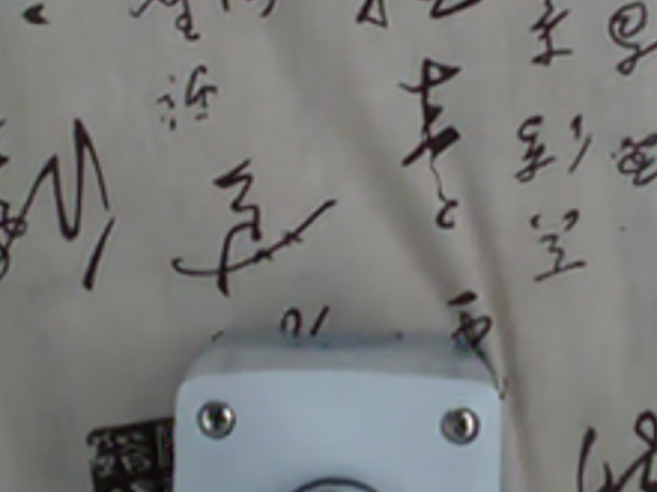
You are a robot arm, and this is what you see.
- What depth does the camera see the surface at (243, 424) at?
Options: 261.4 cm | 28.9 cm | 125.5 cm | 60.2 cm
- 28.9 cm
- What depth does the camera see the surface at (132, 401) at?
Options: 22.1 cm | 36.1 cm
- 36.1 cm
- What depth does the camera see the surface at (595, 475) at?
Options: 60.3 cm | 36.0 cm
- 36.0 cm
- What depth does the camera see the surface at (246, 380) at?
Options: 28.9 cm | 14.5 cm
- 28.9 cm
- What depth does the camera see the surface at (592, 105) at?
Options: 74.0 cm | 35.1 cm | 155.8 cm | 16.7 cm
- 35.1 cm
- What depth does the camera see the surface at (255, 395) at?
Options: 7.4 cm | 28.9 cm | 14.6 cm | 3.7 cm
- 28.9 cm
